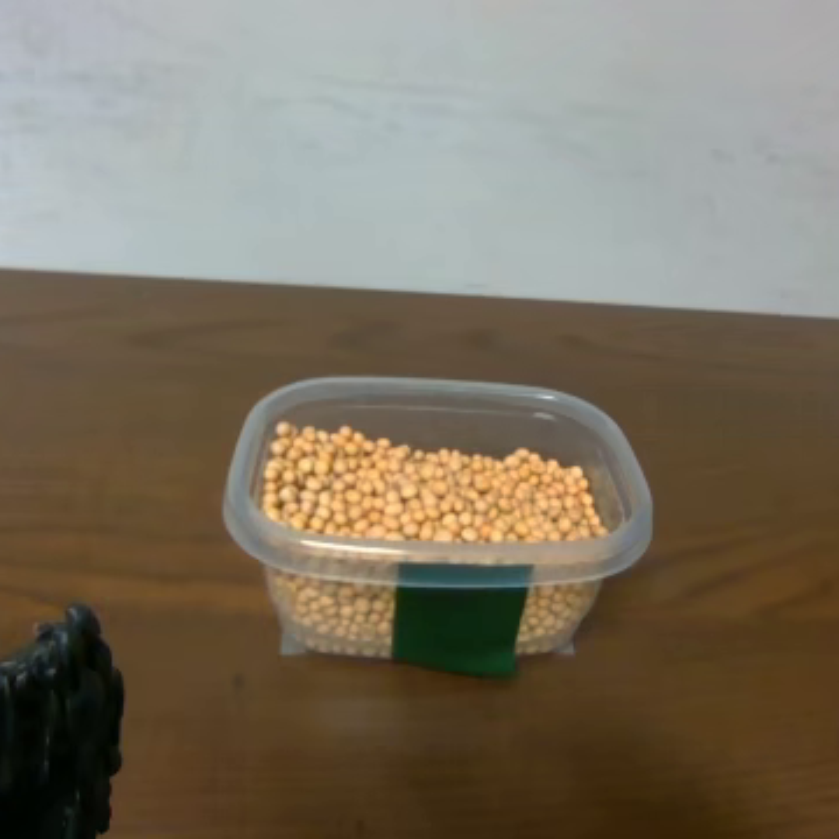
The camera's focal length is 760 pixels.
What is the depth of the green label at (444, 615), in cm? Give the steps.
True span ≈ 4.5 cm
Edges: (397, 612), (518, 622)
Span in the image = √((518 - 397)² + (622 - 612)²) = 121 px
Distance from the camera = focal length × true span / span in the image = 760 × 4.5 / 121 = 28.3 cm
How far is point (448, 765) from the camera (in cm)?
26.5
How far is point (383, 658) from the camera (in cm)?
30.2
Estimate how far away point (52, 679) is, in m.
0.084
